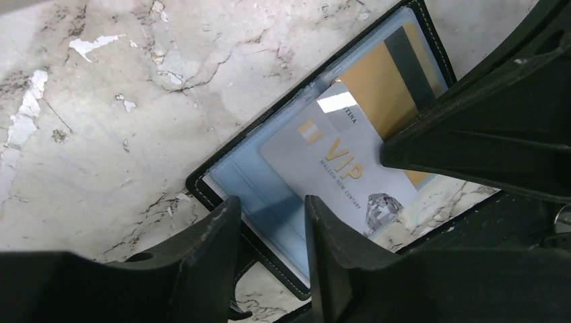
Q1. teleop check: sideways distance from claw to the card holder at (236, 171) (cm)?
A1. Estimate: 1.9 centimetres left.

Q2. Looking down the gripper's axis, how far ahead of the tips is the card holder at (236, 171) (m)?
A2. Close to 0.013 metres.

